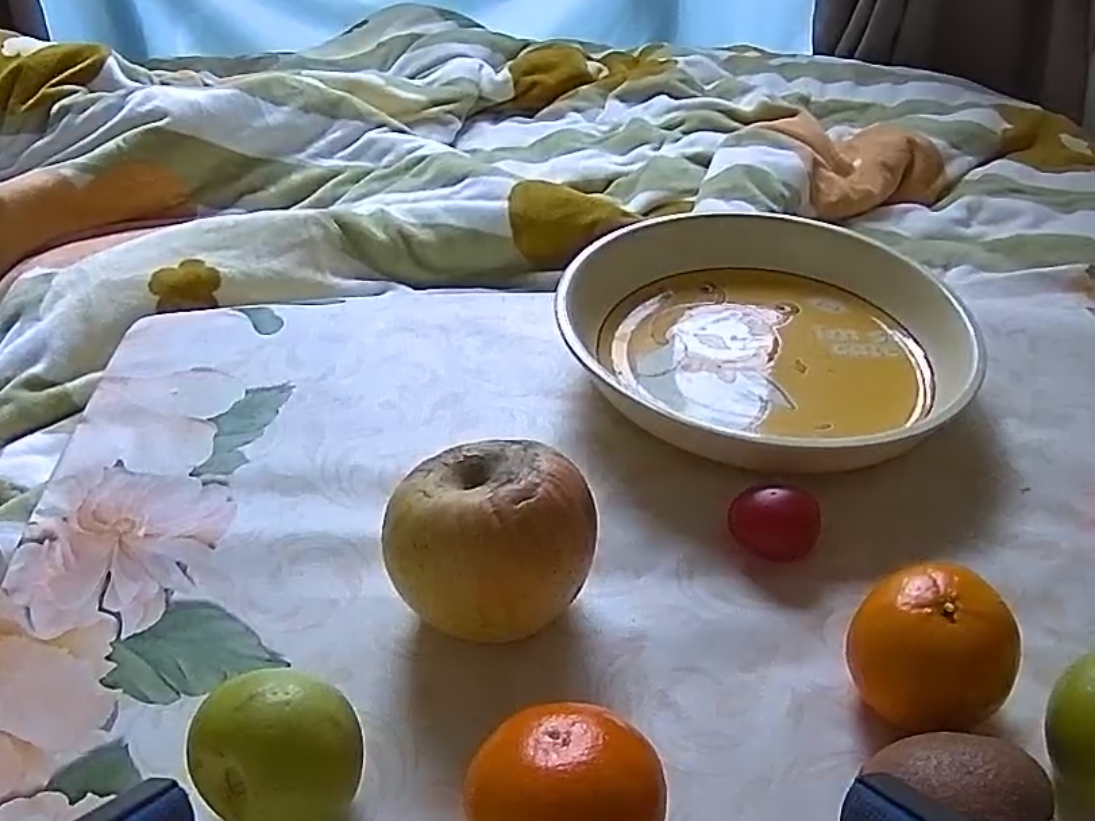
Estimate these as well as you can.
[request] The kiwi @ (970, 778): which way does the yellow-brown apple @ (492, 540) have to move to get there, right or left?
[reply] right
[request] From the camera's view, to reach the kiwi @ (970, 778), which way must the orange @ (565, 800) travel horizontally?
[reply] right
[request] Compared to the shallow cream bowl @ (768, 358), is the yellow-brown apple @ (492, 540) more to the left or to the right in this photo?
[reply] left
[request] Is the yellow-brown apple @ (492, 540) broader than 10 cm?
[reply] No.
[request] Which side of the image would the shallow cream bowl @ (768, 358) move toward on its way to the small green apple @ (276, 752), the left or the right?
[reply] left
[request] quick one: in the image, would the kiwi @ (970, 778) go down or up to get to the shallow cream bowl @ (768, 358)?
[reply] up
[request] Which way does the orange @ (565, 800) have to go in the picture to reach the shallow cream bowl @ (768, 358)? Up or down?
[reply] up
